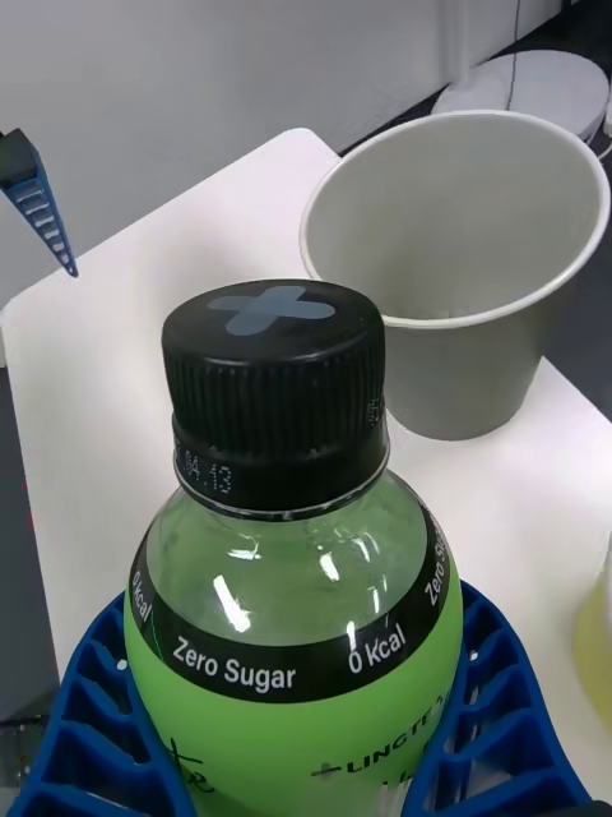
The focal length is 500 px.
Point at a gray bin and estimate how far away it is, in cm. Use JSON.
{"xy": [460, 257], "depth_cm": 50.0}
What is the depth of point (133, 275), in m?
0.781
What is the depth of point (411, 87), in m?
1.862
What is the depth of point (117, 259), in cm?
81.0
